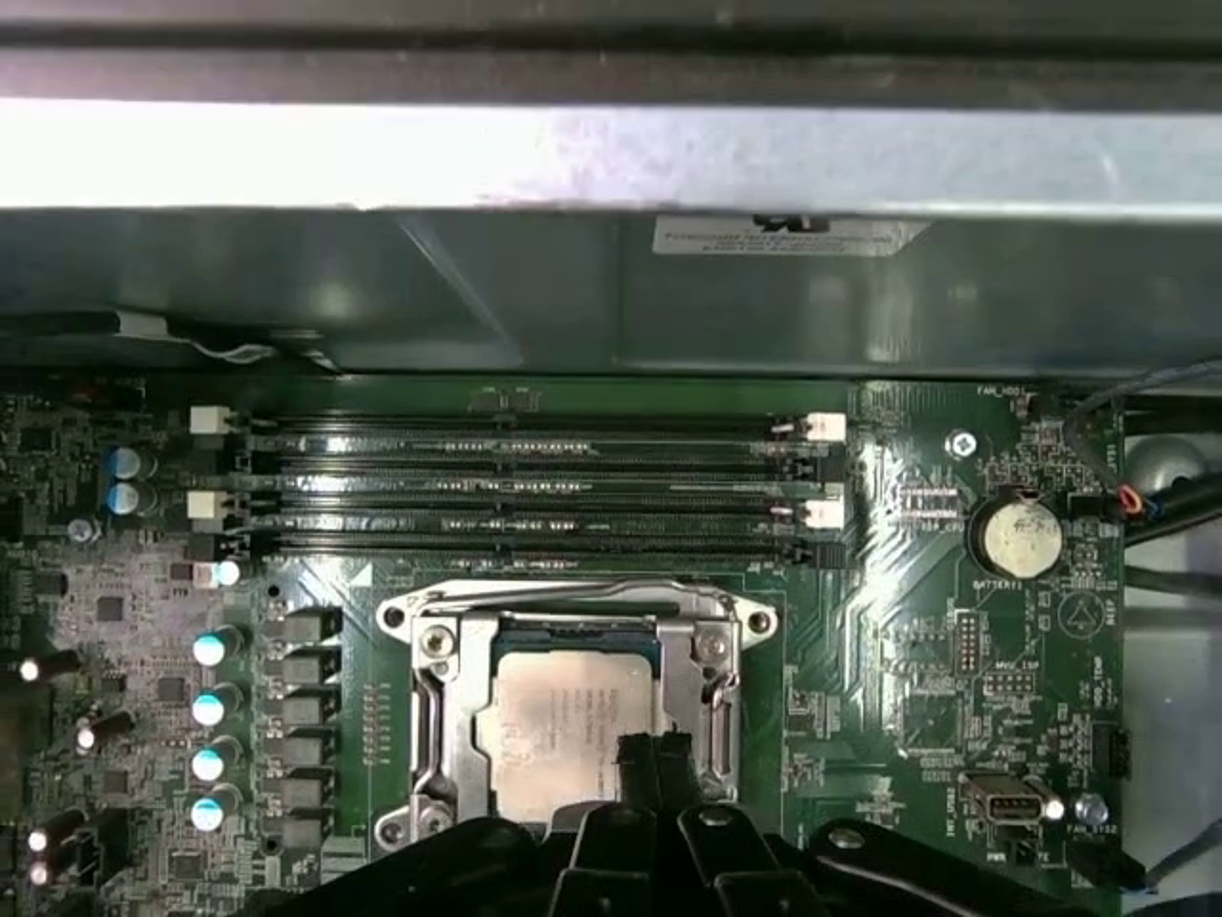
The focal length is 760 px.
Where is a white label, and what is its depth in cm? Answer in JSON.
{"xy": [770, 234], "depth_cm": 8.9}
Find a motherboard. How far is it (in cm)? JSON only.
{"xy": [270, 577], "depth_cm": 19.8}
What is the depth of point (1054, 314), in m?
0.128
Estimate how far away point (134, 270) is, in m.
0.120
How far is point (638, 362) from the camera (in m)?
0.180
